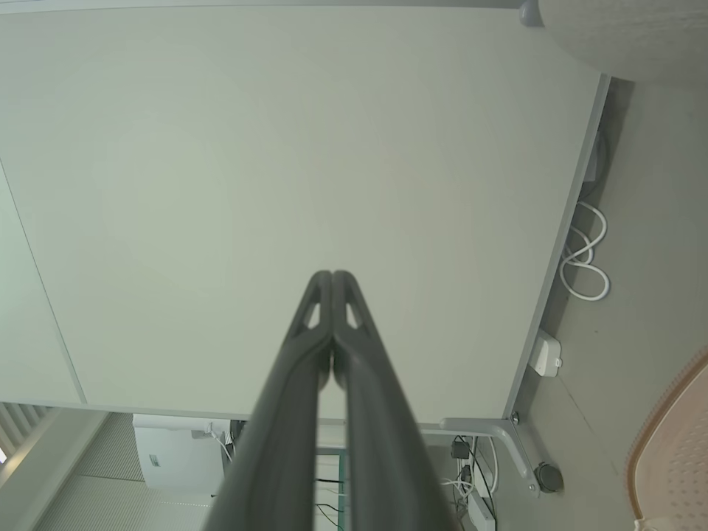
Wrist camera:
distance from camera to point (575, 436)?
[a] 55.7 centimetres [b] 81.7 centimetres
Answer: b
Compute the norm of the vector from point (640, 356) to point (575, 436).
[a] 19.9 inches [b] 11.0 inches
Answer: b
